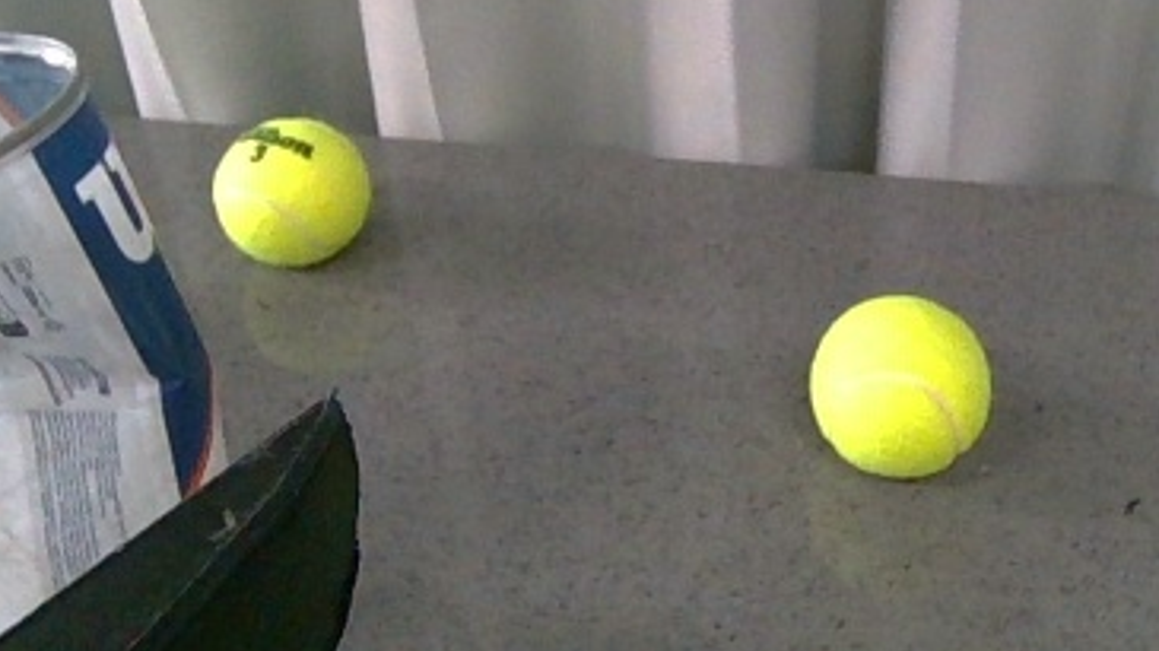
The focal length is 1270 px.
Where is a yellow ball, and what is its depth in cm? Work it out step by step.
Pixel: (290, 176)
Opposite edges: (214, 192), (369, 192)
Size in the image = 369 - 214 = 155 px
Physical size ≈ 6.8 cm
Depth = focal length * physical size / size in the image = 1270 * 6.8 / 155 = 55.7 cm
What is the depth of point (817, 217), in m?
0.641
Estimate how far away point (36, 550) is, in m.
0.307
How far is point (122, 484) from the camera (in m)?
0.307
